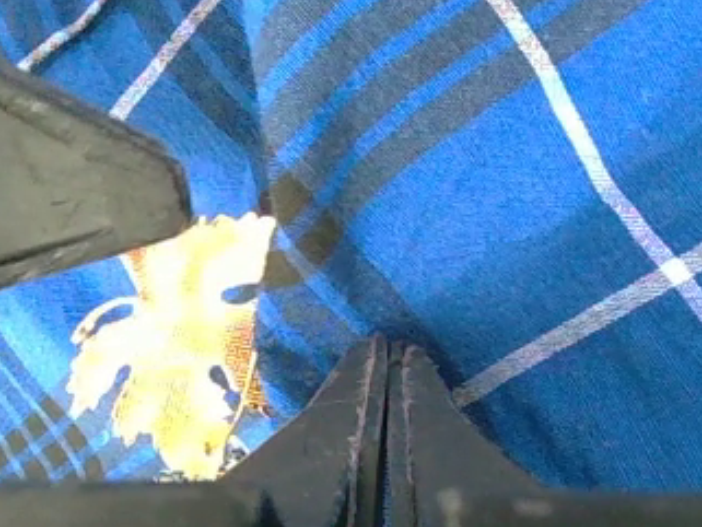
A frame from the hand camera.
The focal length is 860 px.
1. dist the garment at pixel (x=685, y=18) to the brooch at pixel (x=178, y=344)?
0.112 m.
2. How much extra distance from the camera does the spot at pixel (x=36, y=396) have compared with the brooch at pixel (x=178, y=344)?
0.039 m.
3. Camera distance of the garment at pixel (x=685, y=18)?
0.113 m.
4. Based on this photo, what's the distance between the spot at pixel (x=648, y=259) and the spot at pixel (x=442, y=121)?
0.037 m.
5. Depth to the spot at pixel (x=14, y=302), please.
0.209 m.
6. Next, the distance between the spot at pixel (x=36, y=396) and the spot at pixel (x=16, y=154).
0.104 m.
